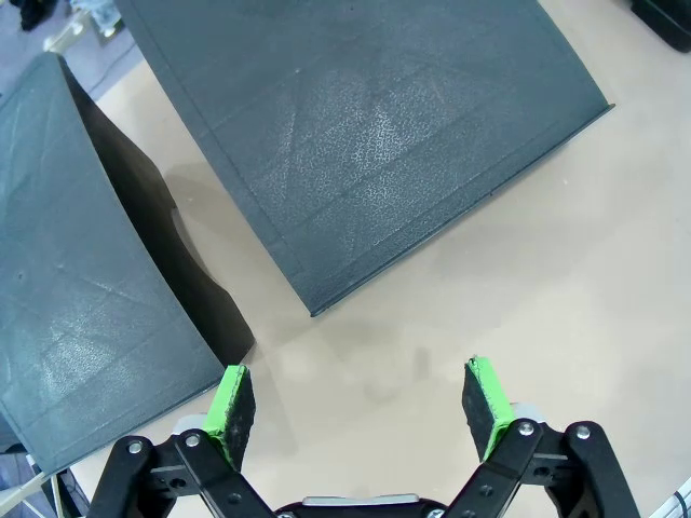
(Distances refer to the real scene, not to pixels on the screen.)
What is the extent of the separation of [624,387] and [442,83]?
0.771ft

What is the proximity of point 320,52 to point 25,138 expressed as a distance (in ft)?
0.650

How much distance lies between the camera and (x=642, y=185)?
227 millimetres

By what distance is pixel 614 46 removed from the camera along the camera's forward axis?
24.0 centimetres

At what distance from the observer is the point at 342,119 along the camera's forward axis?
0.613ft

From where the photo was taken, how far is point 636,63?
23.6 centimetres

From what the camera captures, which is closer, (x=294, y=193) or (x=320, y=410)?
(x=294, y=193)

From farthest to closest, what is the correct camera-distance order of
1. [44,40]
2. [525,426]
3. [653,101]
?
[44,40]
[653,101]
[525,426]

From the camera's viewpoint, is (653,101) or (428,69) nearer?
(428,69)

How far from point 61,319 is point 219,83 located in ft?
0.564

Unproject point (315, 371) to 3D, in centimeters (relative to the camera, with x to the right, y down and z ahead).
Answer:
(-1.9, 7.2, 25.0)

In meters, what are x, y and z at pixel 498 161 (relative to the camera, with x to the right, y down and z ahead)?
(0.079, -0.052, 0.187)

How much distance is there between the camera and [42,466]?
20.9cm

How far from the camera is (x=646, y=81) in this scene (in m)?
0.233

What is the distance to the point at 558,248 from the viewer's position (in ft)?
0.767

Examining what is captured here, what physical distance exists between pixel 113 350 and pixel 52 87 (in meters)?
0.172

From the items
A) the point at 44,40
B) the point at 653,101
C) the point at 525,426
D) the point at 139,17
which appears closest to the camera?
the point at 525,426

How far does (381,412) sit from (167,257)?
16.4 centimetres

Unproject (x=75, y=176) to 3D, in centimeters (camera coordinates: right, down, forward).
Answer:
(-15.8, -5.0, 18.6)

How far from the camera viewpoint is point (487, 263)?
9.48 inches

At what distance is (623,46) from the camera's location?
23.9 cm

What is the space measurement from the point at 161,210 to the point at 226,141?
89 mm
